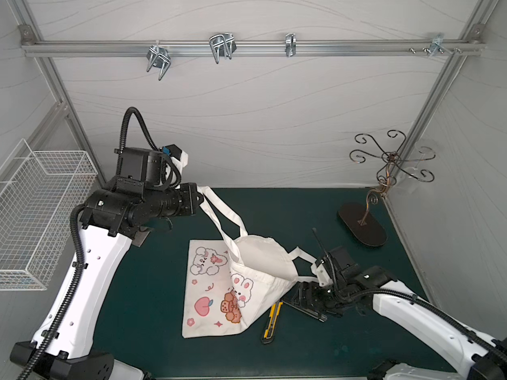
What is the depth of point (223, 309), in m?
0.90
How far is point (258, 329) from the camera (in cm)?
84.9
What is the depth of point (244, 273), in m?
0.80
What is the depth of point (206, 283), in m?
0.95
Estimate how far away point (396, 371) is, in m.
0.64
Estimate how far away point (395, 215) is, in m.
1.22
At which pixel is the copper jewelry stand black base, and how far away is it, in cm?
(353, 216), 111.4 cm
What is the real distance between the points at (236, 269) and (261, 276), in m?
0.07
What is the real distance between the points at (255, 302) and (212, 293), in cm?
17.0
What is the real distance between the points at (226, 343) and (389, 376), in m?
0.42
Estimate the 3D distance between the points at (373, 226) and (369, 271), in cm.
54.7
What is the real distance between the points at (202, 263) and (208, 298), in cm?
13.6
